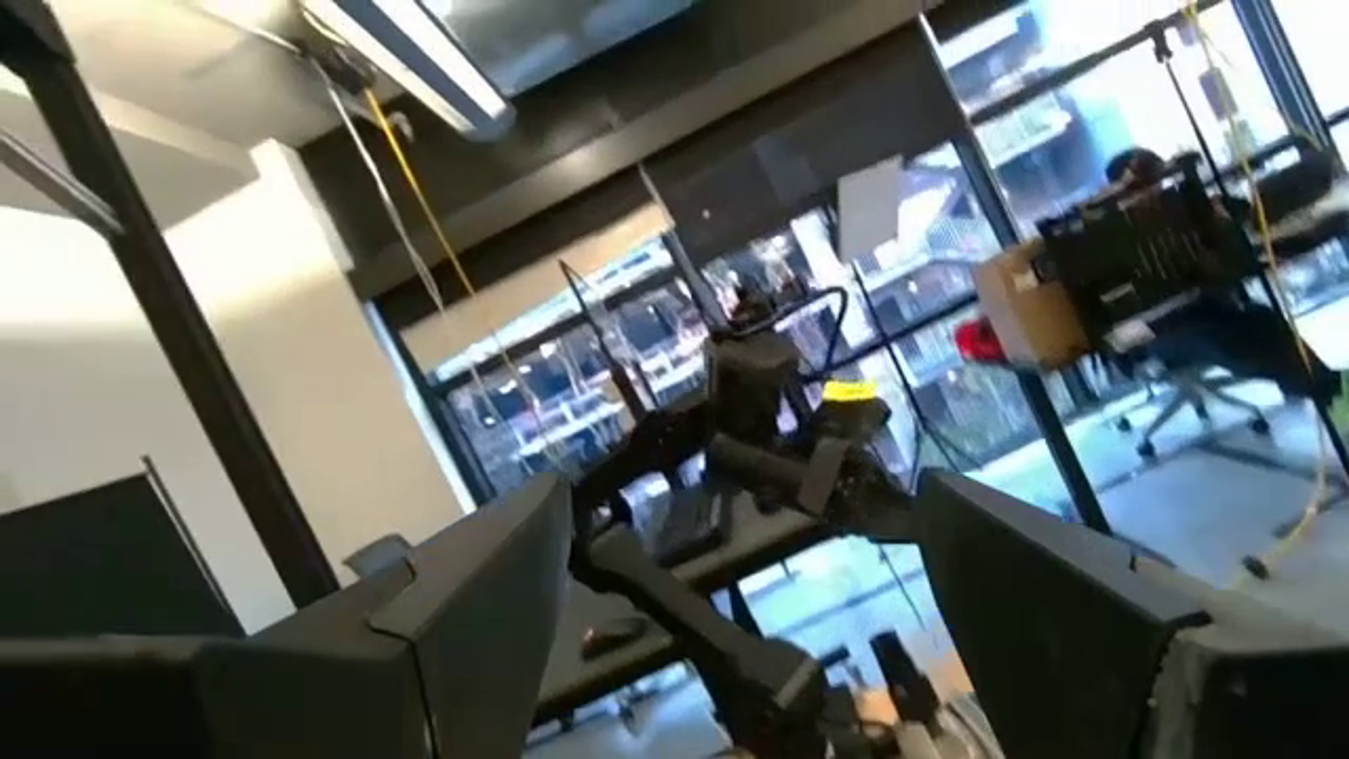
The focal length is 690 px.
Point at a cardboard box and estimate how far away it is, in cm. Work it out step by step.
Position in the image: (1027, 306)
Opposite edges: (1001, 254), (1056, 368)
Apparent span = √((1056 - 1001)² + (368 - 254)²) = 127 px
Actual span ≈ 40.5 cm
Depth = focal length · actual span / apparent span = 690 · 40.5 / 127 = 220.0 cm
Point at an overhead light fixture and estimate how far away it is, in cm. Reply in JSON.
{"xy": [390, 30], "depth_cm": 174.6}
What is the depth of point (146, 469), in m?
2.388
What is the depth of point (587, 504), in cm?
72.1
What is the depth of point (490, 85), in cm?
235.4
